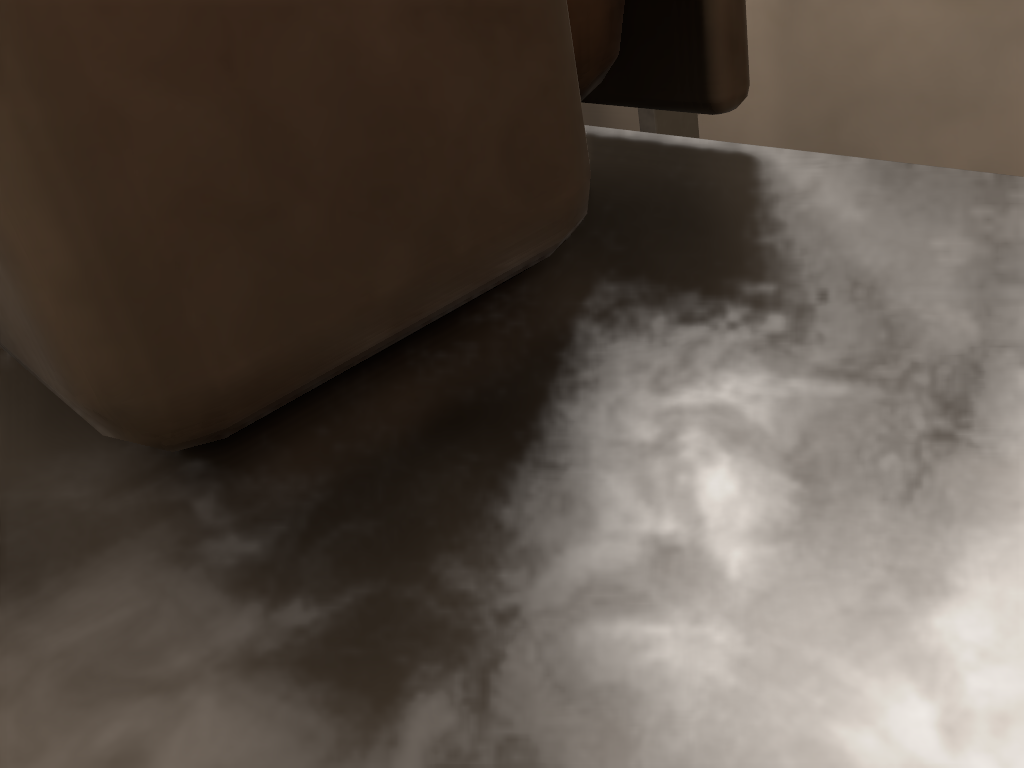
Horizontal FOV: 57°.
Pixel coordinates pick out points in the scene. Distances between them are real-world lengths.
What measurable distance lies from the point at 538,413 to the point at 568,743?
211mm

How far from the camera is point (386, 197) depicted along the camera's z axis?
1.702ft

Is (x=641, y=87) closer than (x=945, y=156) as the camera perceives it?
Yes

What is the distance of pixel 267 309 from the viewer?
48.8 centimetres

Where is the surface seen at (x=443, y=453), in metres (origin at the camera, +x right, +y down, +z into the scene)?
(-0.036, 0.036, 0.489)

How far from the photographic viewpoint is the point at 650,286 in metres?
0.609

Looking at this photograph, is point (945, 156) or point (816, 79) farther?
point (816, 79)

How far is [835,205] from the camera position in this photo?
2.180ft

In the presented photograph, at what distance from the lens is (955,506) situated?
1.272 ft

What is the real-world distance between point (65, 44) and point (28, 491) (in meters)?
0.262

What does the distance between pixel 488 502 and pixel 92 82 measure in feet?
0.838

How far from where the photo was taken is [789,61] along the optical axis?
2233 millimetres

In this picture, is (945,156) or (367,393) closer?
(367,393)

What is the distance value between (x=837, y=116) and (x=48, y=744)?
7.257ft

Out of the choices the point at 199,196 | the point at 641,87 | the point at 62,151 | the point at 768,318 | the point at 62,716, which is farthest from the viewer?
the point at 641,87

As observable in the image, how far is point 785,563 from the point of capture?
37.8 centimetres

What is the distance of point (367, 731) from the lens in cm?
34.4

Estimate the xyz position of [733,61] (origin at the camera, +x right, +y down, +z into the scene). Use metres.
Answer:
(0.179, -0.260, 0.754)

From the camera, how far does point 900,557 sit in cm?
36.9

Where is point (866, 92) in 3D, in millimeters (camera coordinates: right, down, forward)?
(806, -663, 2127)

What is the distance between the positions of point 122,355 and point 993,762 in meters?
0.401

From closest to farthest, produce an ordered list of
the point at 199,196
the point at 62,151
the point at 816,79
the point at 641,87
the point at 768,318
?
the point at 62,151
the point at 199,196
the point at 768,318
the point at 641,87
the point at 816,79

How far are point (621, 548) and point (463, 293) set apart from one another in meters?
0.243
